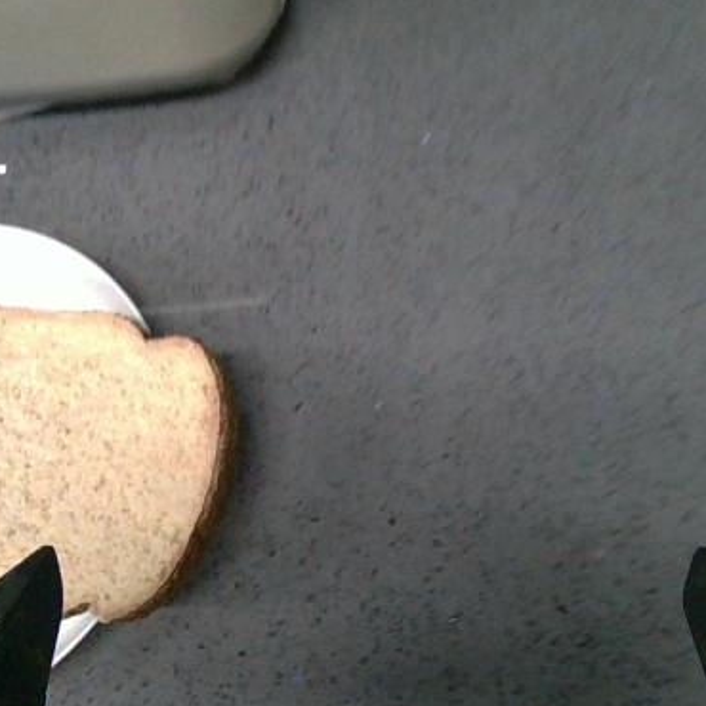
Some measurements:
Sideways distance, fingertips to the bread near (31, 428)? Reply in plain English.
Answer: Something like 9.7 cm to the left.
How much approach distance remains between the fingertips and the bread near (31, 428)? Reply in plain English.
Answer: About 13.8 cm.
